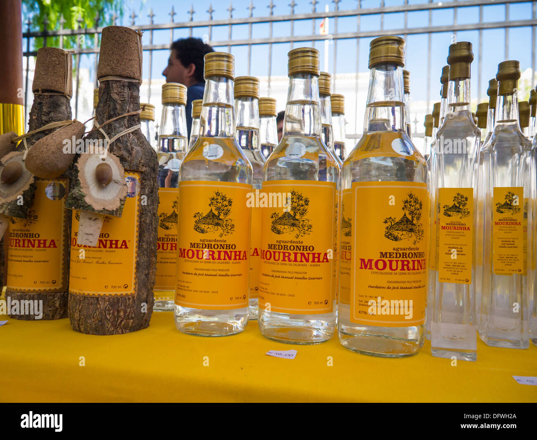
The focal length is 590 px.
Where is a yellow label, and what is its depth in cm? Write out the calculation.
Pixel: (388, 252)
Edges: (388, 325), (390, 182)
Span in pixels = √((390 - 388)² + (325 - 182)²) = 143 px
Real span ≈ 13.3 cm
Distance = focal length · real span / span in pixels = 590 · 13.3 / 143 = 54.9 cm
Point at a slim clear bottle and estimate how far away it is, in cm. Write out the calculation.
Pixel: (381, 195)
Edges: (383, 356), (387, 36)
Span in pixels = √((387 - 383)² + (356 - 36)²) = 320 px
Real span ≈ 30.1 cm
Distance = focal length · real span / span in pixels = 590 · 30.1 / 320 = 55.5 cm
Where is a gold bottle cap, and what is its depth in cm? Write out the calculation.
Pixel: (459, 60)
Edges: (457, 79), (462, 41)
Span in pixels = √((462 - 457)² + (79 - 41)²) = 38 px
Real span ≈ 3.6 cm
Distance = focal length · real span / span in pixels = 590 · 3.6 / 38 = 55.9 cm
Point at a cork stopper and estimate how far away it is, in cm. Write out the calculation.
Pixel: (120, 53)
Edges: (119, 26), (121, 77)
Span in pixels = √((121 - 119)² + (77 - 26)²) = 51 px
Real span ≈ 5.3 cm
Distance = focal length · real span / span in pixels = 590 · 5.3 / 51 = 61.3 cm
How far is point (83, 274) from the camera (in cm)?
57.5
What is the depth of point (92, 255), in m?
0.577
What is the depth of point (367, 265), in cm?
54.6
